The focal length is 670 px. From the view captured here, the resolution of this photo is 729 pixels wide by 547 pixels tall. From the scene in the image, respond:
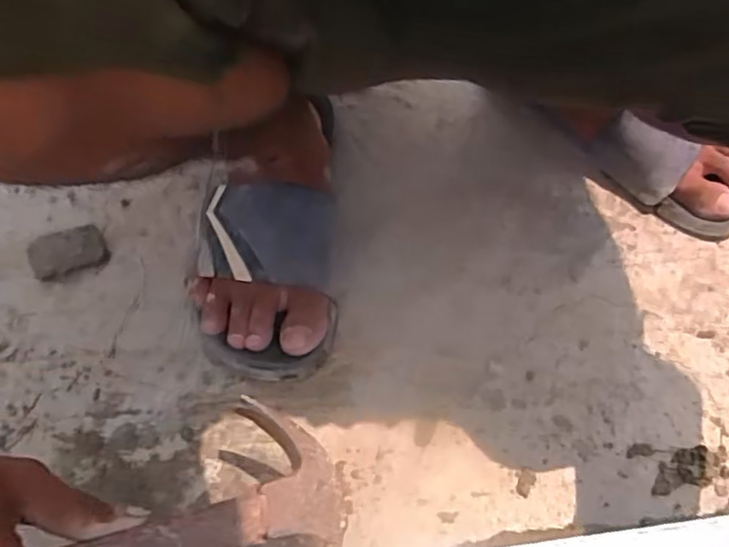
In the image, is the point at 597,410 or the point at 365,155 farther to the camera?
the point at 365,155

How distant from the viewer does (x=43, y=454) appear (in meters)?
0.502

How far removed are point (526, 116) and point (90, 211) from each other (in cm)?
41.9

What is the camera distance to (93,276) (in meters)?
0.581

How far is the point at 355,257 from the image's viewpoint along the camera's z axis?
0.578m

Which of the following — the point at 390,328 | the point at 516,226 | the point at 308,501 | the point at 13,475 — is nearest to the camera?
the point at 13,475

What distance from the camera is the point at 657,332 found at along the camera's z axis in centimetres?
54.4

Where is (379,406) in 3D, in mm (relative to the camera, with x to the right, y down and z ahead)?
(13, 101, 516)

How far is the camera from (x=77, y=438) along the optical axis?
50.9cm

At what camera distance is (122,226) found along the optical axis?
612mm

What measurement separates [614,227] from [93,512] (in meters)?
0.469

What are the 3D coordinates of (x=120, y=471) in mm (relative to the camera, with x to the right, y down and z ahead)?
(-170, 139, 495)

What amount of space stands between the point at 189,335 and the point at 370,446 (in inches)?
6.65

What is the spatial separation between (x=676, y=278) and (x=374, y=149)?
30.5 cm

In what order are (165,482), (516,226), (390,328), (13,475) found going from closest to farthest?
(13,475)
(165,482)
(390,328)
(516,226)

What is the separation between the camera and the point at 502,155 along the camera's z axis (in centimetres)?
65.8

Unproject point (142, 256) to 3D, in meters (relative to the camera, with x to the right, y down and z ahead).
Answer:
(-0.187, -0.015, 0.593)

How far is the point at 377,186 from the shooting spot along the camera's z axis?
0.625 m

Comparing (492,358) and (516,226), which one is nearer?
(492,358)

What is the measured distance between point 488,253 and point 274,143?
21.4 centimetres

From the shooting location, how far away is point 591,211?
60.9cm

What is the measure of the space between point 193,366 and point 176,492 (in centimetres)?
9.4

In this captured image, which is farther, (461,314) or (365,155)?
(365,155)
